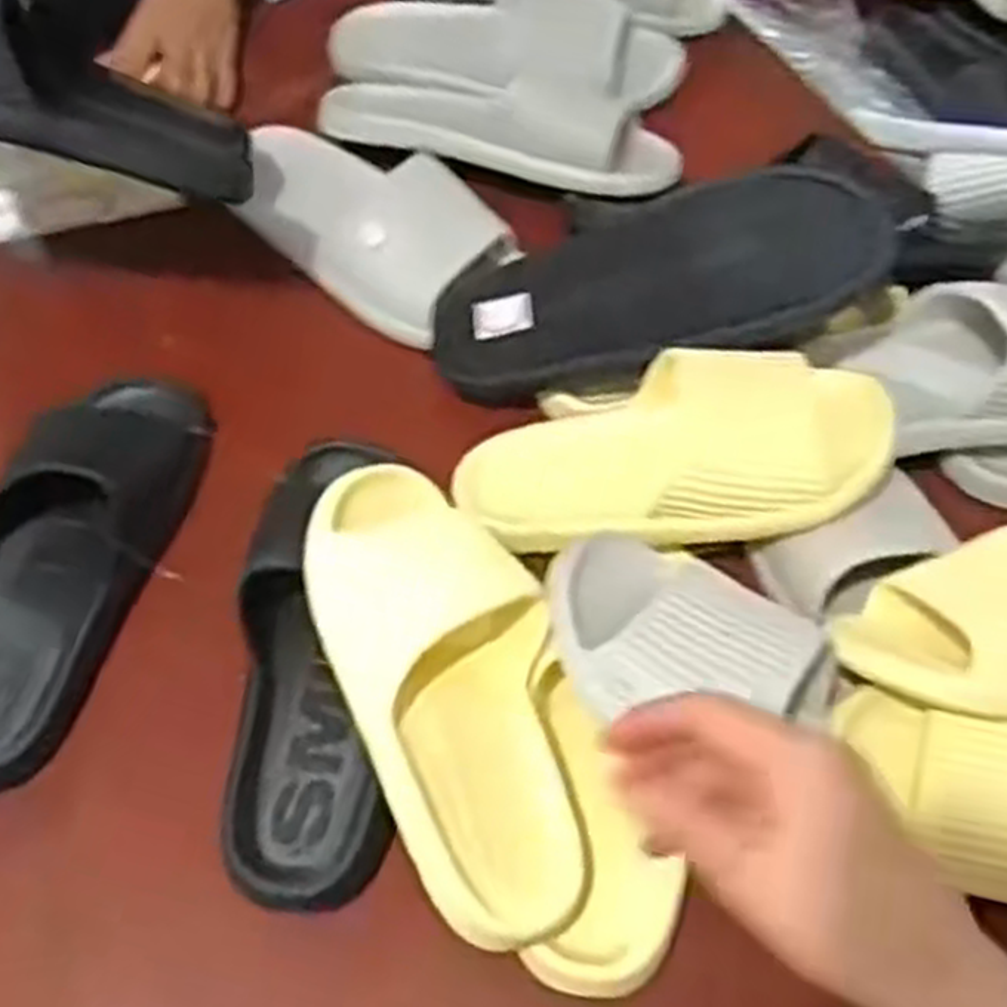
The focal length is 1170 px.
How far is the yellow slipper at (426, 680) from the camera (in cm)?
61.1
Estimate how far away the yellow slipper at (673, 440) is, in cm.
67.1
